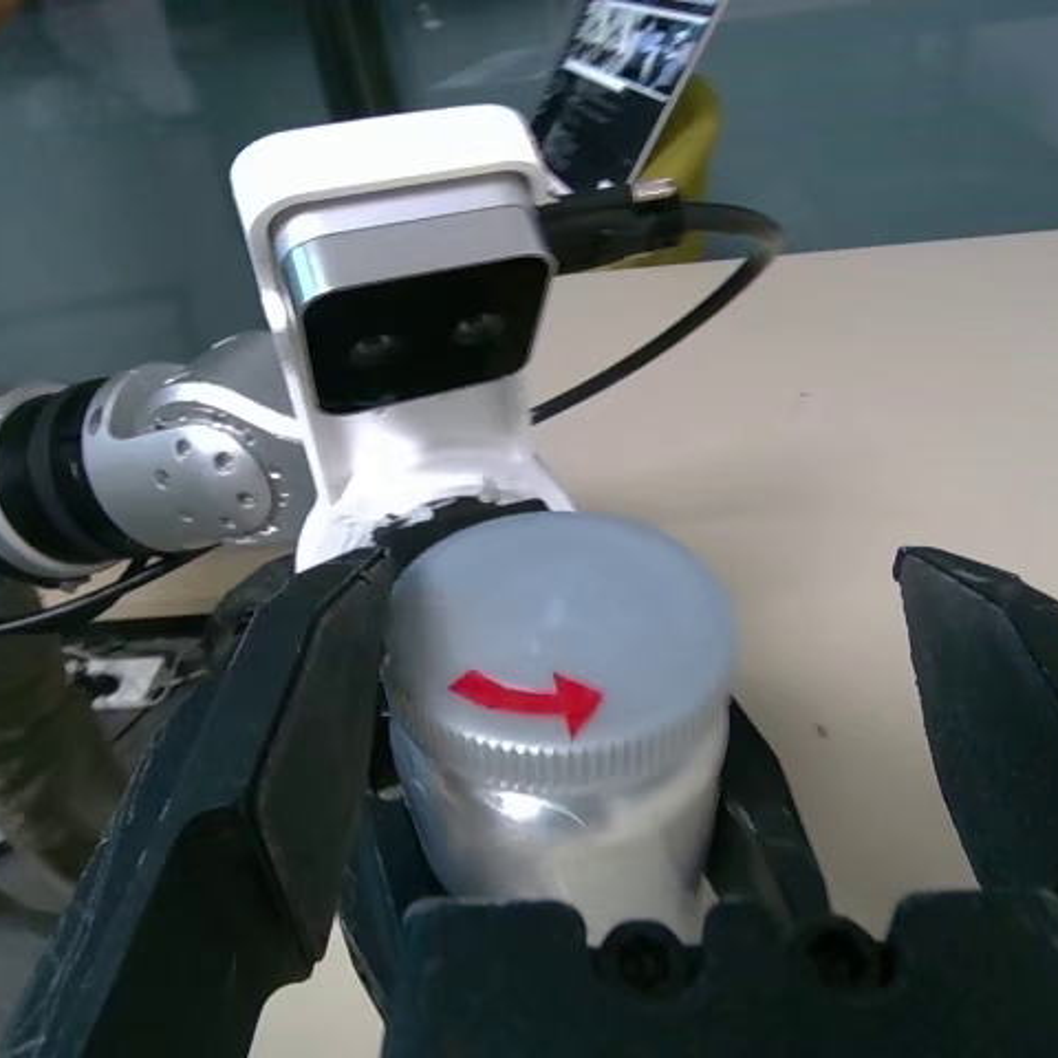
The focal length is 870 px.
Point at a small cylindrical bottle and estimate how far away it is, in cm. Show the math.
Location: (560, 644)
Opposite edges: (392, 705), (723, 741)
Size in pixels = √((723 − 392)² + (741 − 705)²) = 333 px
Real size ≈ 4.8 cm
Distance from the camera = focal length × real size / size in pixels = 870 × 4.8 / 333 = 12.5 cm
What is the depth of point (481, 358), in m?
0.17
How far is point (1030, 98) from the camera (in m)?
1.13
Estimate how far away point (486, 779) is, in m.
0.12
